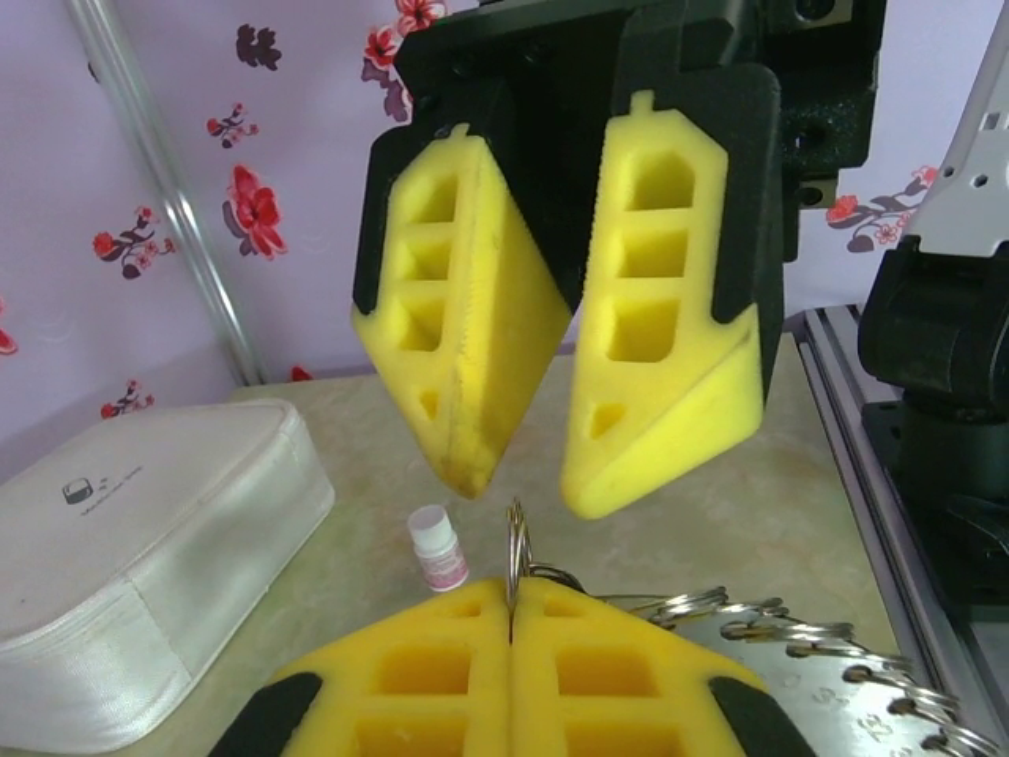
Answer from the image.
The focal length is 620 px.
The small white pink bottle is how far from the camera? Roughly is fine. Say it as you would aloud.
three hundred eighty-six millimetres
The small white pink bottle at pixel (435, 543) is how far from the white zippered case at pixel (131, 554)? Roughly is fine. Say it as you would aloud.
one hundred seventy-six millimetres
